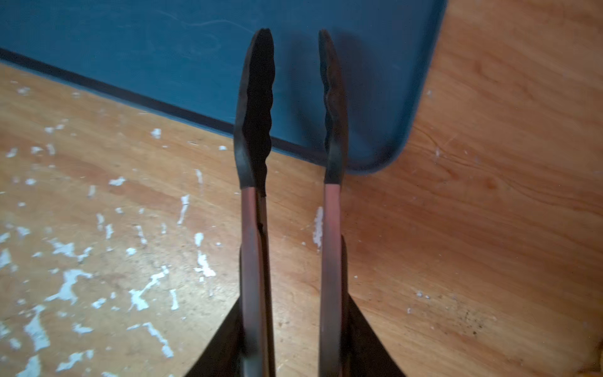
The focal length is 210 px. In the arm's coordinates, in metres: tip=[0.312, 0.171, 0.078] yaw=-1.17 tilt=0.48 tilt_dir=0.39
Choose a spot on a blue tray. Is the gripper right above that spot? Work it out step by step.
Blue tray: pixel (155, 54)
Spot straight below the gripper: (295, 257)
Gap right in the image ≈ -0.103 m
Gap up in the image ≈ 0.138 m
Image right, in the arm's axes = (cos(yaw), sin(yaw)) = (cos(-1.17), sin(-1.17)) = (0.390, -0.921)
Image up, in the arm's axes = (-sin(yaw), cos(yaw)) = (0.921, 0.390)
Move = gap right * image right + gap up * image up = -0.103 * (0.390, -0.921) + 0.138 * (0.921, 0.390) = (0.087, 0.149) m
Target = tip + move = (0.312, 0.171) + (0.087, 0.149) = (0.399, 0.320) m
Length of the move = sqrt(0.087^2 + 0.149^2) = 0.173 m
Lined up (within 0.02 m)? 0.173 >= 0.02, so no
